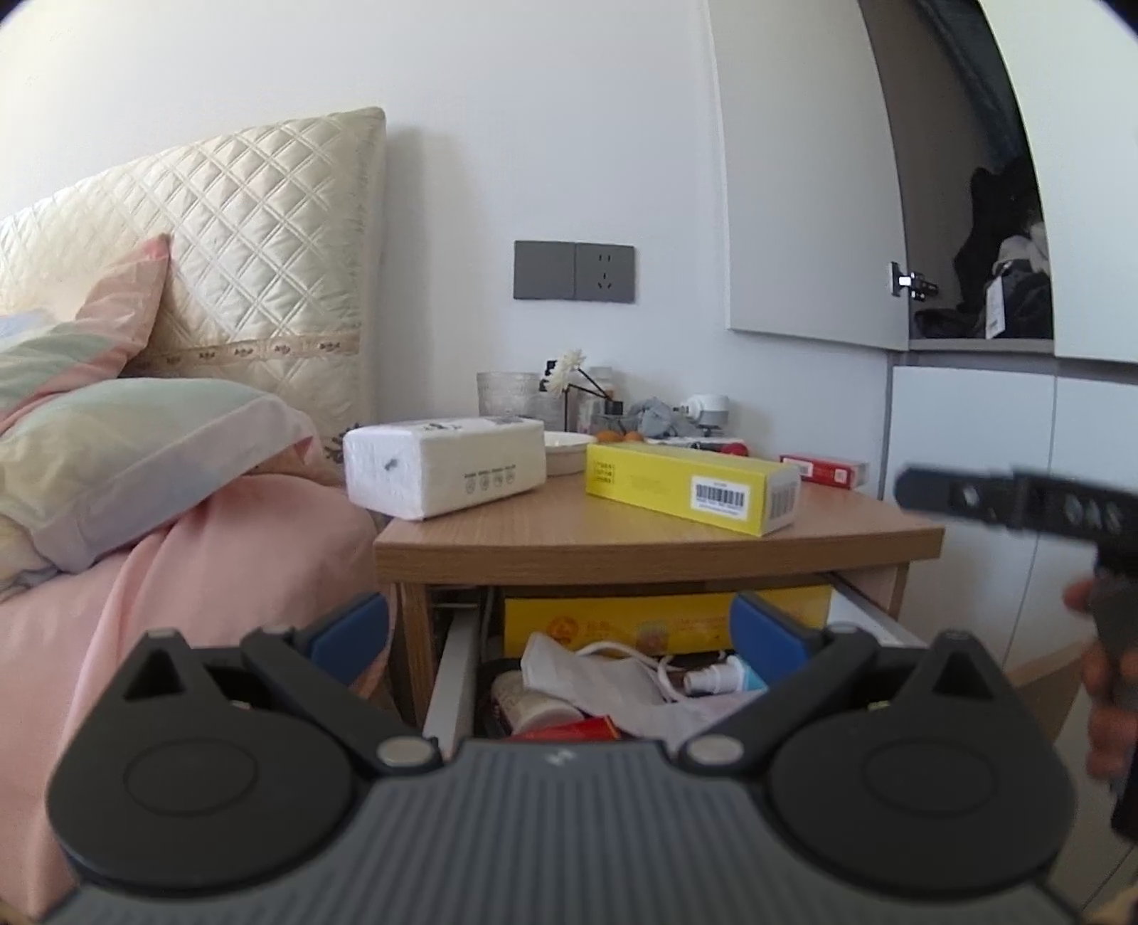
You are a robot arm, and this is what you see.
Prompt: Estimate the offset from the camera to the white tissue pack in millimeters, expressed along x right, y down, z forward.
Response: (-97, -1, 328)

